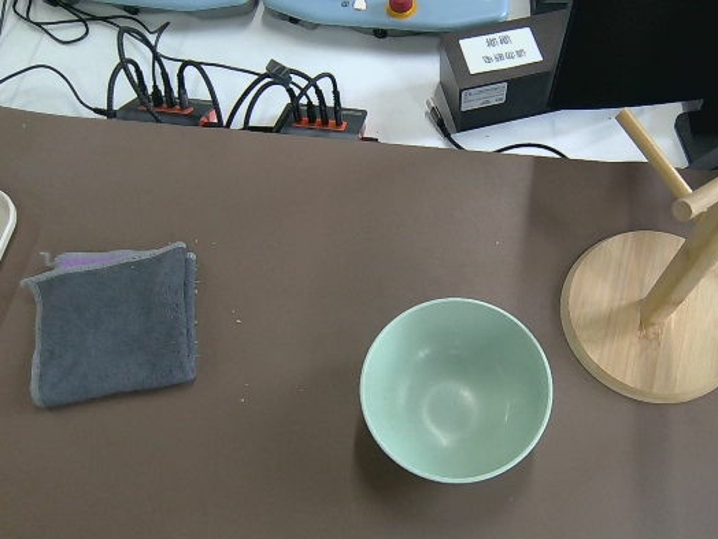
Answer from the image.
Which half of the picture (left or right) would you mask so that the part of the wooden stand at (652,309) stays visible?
left
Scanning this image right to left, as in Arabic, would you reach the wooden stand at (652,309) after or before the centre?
before
